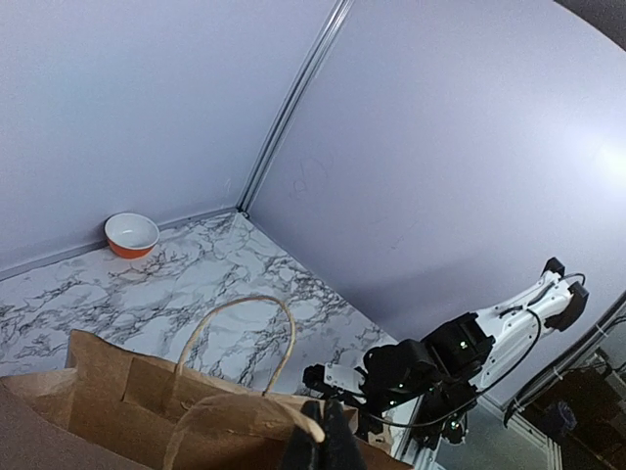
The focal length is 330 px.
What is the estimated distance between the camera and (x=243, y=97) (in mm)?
723

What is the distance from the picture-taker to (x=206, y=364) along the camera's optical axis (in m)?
0.52

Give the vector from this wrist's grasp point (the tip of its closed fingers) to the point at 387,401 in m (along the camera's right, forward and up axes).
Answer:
(0.098, 0.340, -0.178)

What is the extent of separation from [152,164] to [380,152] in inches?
21.21

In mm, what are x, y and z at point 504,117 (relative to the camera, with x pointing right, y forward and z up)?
(422, 637, 283)

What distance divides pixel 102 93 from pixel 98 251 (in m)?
0.32

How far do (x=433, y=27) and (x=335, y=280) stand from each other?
2.392 feet

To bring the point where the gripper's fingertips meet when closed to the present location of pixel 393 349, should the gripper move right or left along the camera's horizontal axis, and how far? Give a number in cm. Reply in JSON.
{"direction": "right", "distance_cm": 9.3}

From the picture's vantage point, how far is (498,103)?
63.5 centimetres

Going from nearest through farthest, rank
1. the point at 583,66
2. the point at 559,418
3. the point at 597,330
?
the point at 583,66 < the point at 597,330 < the point at 559,418

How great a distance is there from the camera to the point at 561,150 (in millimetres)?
589

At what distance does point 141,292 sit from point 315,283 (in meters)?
0.45

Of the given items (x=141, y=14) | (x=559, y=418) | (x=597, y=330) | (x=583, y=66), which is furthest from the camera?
(x=559, y=418)

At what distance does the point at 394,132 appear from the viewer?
0.77m

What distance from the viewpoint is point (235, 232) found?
877 millimetres

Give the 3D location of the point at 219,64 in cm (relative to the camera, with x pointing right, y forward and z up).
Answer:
(-20.6, 59.7, 36.7)

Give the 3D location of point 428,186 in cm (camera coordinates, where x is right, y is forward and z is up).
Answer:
(26.6, 76.5, 13.3)

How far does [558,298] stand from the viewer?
0.41 meters

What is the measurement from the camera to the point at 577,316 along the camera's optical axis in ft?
1.45

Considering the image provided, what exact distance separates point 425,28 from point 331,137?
38.2 centimetres

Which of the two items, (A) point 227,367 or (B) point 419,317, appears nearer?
(A) point 227,367

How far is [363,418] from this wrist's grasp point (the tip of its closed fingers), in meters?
0.40

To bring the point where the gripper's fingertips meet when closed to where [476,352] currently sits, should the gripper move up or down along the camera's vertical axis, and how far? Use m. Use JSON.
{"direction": "down", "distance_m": 0.095}

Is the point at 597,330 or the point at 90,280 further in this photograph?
the point at 597,330

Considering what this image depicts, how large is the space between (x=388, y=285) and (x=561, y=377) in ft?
1.81

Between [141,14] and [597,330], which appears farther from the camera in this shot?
[597,330]

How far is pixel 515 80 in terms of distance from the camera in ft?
1.97
